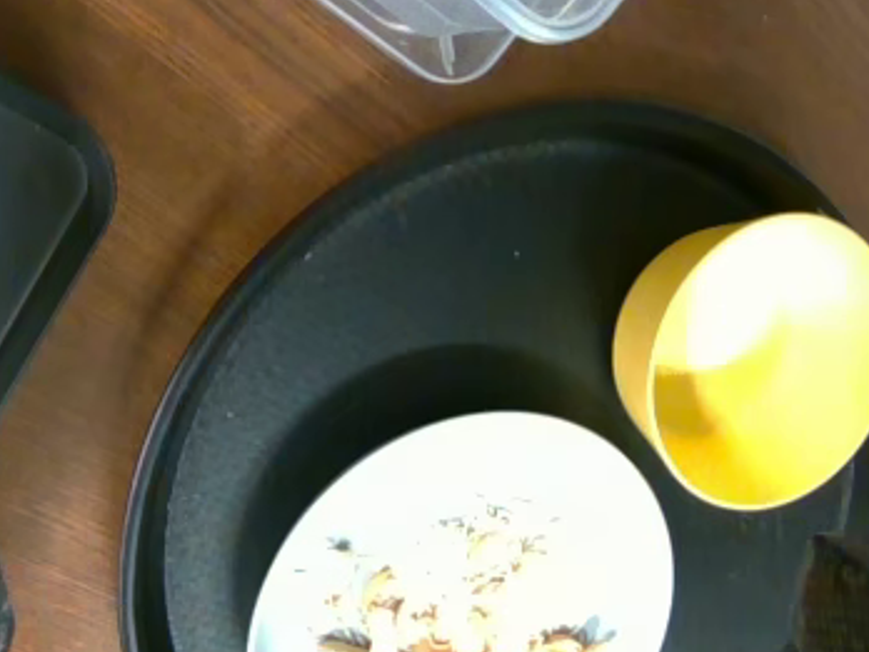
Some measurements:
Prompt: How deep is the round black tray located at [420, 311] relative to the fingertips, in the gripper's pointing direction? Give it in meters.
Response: 0.213 m.

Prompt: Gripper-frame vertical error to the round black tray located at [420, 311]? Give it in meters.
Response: 0.073 m down.

